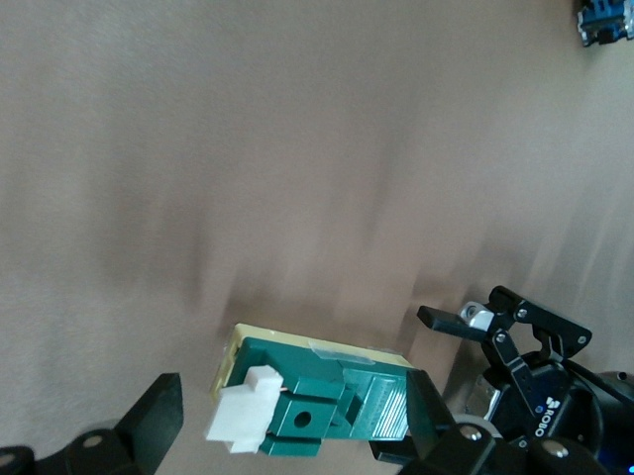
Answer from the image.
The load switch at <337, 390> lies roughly 31 mm from the fingertips.
